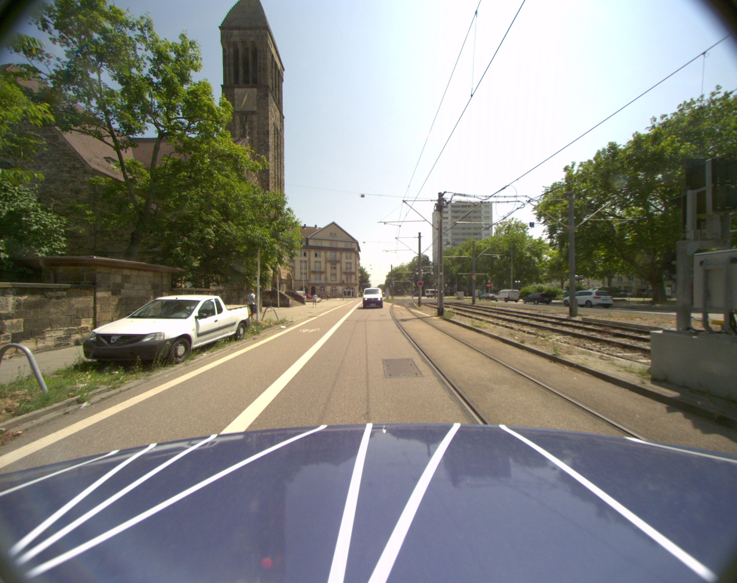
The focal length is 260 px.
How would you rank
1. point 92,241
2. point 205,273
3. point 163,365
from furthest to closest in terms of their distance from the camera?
point 92,241, point 205,273, point 163,365

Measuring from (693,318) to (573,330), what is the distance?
9495 millimetres

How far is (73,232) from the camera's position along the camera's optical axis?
8937 millimetres

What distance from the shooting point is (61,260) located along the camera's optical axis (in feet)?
27.4

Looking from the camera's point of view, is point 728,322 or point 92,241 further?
point 92,241

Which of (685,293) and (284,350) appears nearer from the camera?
(685,293)

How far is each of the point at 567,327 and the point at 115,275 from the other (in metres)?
18.2

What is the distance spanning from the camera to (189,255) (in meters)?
12.7

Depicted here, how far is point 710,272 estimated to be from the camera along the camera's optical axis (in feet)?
10.8

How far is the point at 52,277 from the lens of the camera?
7.85m

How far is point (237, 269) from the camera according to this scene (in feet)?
50.4

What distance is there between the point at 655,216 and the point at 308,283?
71101mm

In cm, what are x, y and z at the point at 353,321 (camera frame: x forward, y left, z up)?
(1452, 93, -153)

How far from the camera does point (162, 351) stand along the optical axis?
5466mm

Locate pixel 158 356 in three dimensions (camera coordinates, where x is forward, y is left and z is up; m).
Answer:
(5.25, 4.29, -1.25)

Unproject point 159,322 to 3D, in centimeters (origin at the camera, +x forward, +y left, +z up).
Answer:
(719, 583, -77)

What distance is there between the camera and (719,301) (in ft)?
10.5

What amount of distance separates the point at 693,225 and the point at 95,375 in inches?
419

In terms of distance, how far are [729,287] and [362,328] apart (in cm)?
1000

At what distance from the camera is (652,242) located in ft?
83.2

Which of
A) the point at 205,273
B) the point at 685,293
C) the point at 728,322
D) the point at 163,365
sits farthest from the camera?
the point at 205,273

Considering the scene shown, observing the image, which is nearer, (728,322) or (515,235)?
(728,322)

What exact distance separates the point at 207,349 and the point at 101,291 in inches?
161
